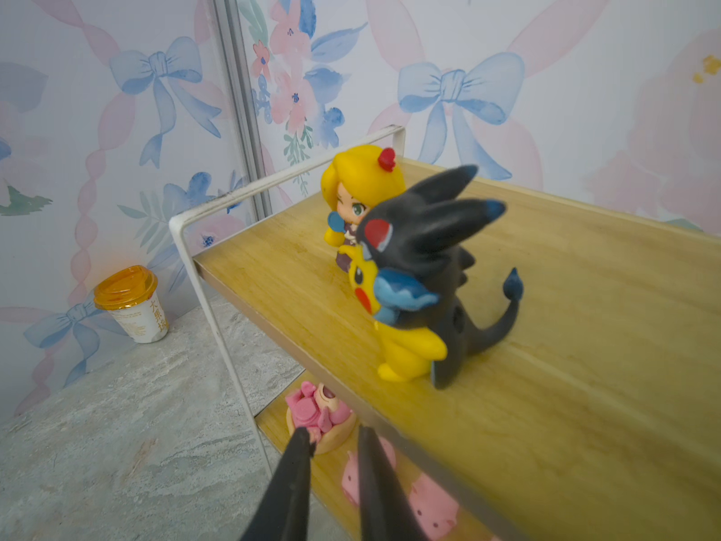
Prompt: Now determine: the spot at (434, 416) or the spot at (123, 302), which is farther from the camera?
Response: The spot at (123, 302).

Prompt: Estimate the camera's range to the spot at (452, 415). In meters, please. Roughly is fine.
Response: ~0.10 m.

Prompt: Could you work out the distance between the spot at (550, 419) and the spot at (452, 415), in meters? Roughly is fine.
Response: ~0.03 m.

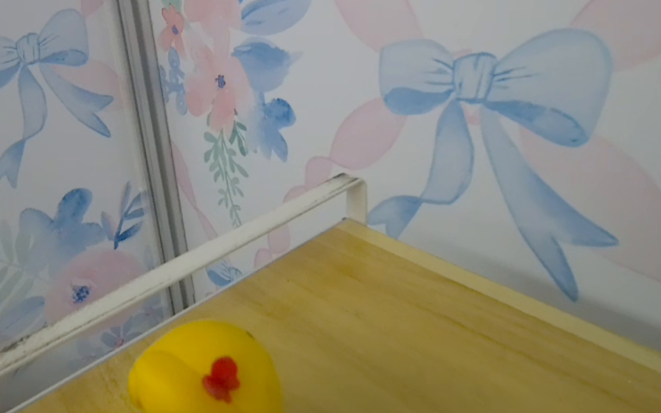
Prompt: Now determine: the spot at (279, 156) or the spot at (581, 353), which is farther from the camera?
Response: The spot at (279, 156).

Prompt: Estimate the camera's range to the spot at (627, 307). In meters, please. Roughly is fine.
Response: ~0.35 m.

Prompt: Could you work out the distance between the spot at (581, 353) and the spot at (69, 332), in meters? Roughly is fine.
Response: ~0.17 m.

